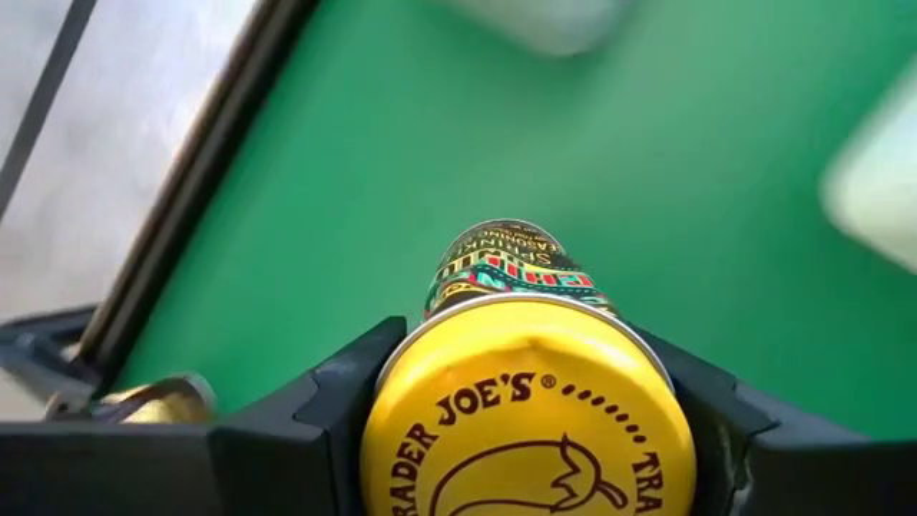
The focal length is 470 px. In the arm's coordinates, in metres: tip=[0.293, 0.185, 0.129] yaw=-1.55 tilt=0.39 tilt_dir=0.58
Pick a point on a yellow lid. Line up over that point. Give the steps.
Yellow lid: at (529, 416)
Where the gripper would land: (505, 343)
Gap right in the image ≈ 0.009 m
Gap up in the image ≈ -0.001 m
Image right, in the arm's axes = (cos(yaw), sin(yaw)) = (cos(-1.55), sin(-1.55)) = (0.021, -1.000)
Image up, in the arm's axes = (-sin(yaw), cos(yaw)) = (1.000, 0.021)
Move = gap right · image right + gap up · image up = 0.009 · (0.021, -1.000) + (-0.001) · (1.000, 0.021) = (-0.001, -0.009) m
New position = tip + move = (0.293, 0.185) + (-0.001, -0.009) = (0.292, 0.176) m
Length of the move = √((-0.001)² + (-0.009)²) = 0.009 m
Lined up before the move (within 0.02 m)? 0.009 < 0.02, so yes
